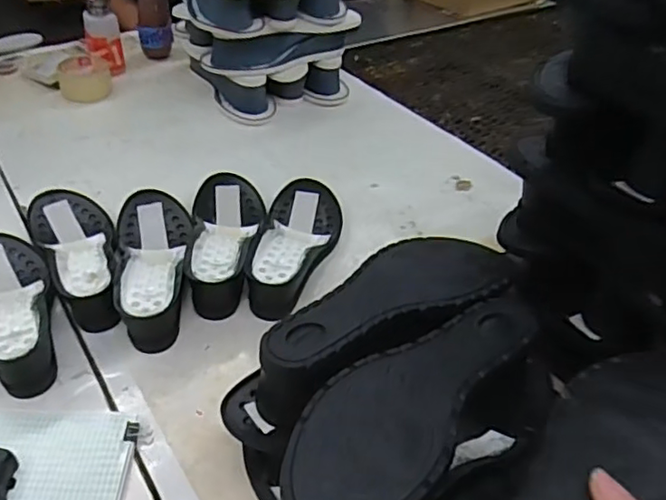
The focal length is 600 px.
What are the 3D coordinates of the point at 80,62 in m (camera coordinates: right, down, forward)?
(-0.434, -0.323, 1.009)

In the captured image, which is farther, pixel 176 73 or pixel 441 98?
pixel 441 98

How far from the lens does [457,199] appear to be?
84.5 centimetres

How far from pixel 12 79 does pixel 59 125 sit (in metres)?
0.21

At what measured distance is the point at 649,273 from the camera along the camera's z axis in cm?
48.7

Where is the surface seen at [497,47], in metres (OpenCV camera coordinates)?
(0.390, -0.483, 1.475)

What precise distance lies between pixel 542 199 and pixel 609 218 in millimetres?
62

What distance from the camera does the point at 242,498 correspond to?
483 mm

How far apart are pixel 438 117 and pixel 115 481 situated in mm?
868

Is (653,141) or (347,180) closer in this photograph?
(653,141)

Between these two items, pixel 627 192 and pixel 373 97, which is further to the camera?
pixel 373 97

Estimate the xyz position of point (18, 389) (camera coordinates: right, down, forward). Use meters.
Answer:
(-0.289, 0.129, 0.537)

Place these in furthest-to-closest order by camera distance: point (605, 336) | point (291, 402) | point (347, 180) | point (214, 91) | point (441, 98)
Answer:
point (441, 98) > point (214, 91) > point (347, 180) > point (605, 336) > point (291, 402)

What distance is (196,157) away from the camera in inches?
34.33

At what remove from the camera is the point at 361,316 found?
457mm

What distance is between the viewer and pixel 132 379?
568mm

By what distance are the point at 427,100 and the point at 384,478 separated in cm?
94.1

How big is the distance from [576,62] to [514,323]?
20.7 cm

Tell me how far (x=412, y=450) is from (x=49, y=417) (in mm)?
338

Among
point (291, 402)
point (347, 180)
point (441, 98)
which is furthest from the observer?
point (441, 98)

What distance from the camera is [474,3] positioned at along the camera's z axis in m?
1.56

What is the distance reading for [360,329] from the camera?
0.45 metres

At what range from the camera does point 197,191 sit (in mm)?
778
